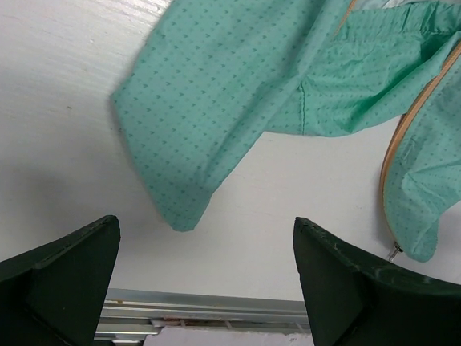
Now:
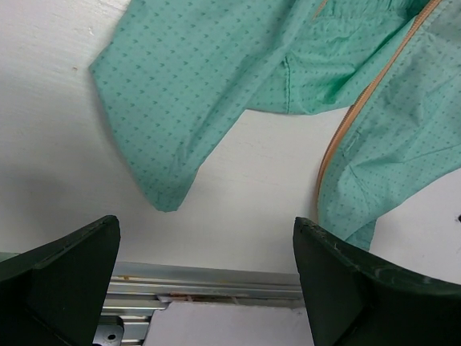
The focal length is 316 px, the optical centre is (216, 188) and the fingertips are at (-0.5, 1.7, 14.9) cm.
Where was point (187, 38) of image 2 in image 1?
[204, 69]
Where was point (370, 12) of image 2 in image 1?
[383, 35]
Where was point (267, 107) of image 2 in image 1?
[282, 130]
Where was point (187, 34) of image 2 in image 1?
[204, 65]
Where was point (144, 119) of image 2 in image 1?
[163, 145]
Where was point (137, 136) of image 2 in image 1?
[156, 161]
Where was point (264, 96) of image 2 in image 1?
[279, 119]
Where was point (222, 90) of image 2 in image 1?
[238, 116]
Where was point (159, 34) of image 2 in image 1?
[178, 66]
